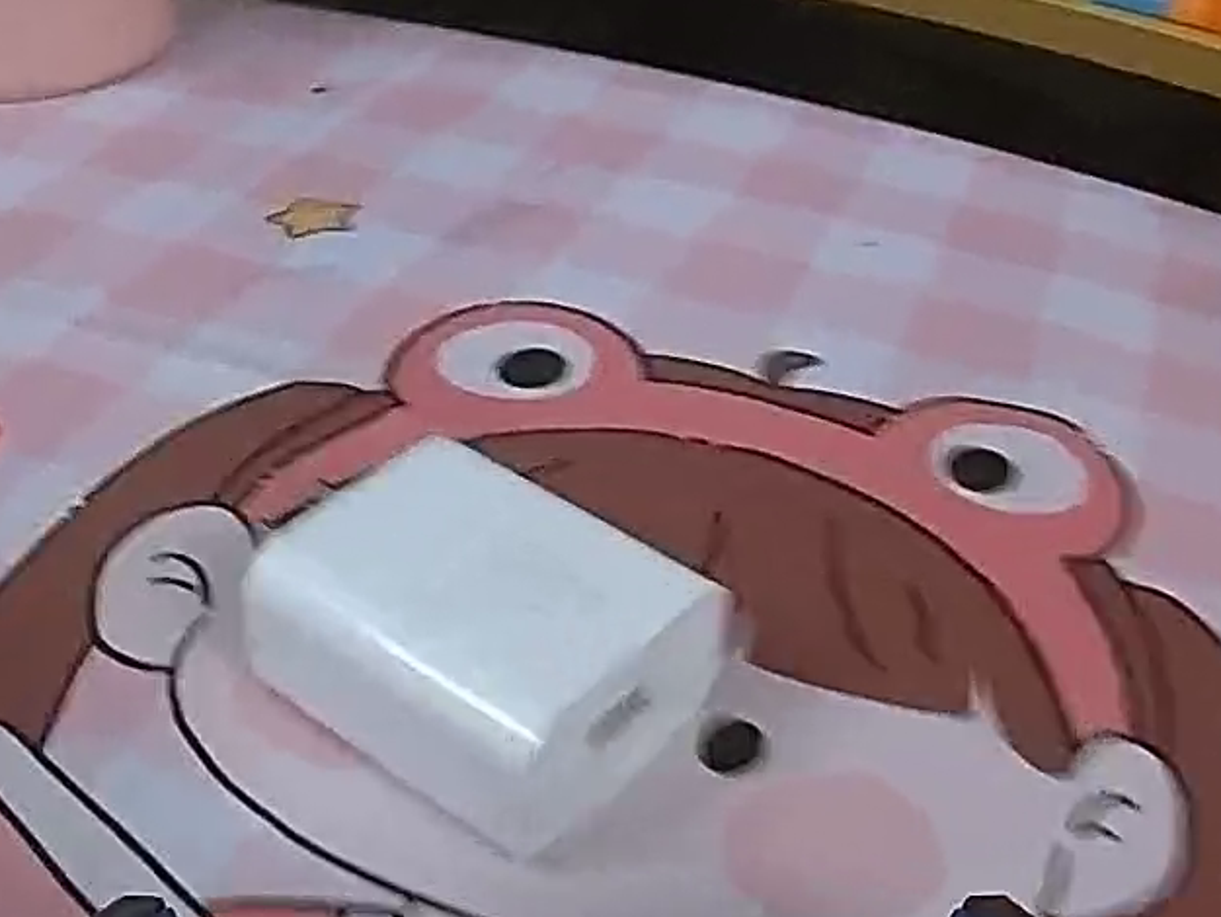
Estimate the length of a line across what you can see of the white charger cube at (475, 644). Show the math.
Real size ≈ 6.6 cm
Endpoints: (275, 533), (688, 762)
Size in pixels = √((688 - 275)² + (762 - 533)²) = 472 px
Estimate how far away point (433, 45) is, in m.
0.42
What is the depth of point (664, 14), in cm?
44.1
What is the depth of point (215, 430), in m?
0.26
